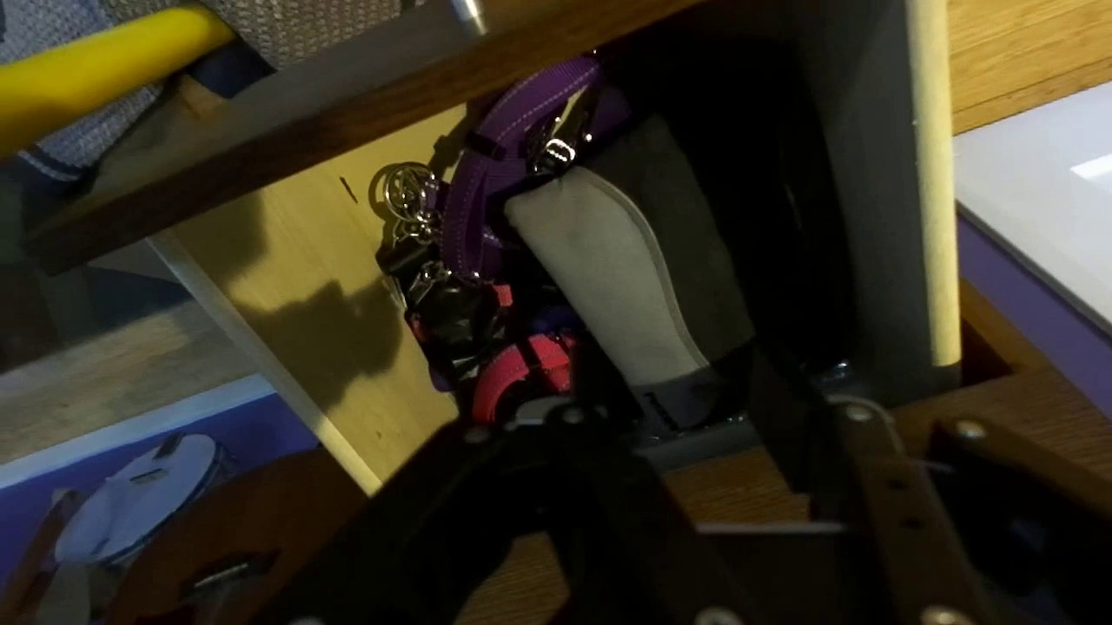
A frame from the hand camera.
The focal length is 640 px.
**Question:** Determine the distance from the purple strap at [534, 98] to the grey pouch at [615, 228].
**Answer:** Around 3.3 inches, point to point.

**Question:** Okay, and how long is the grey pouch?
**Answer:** It's 6.6 inches long.

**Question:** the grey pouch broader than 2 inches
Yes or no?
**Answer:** Yes.

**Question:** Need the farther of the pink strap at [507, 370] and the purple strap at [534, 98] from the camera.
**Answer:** Probably the pink strap.

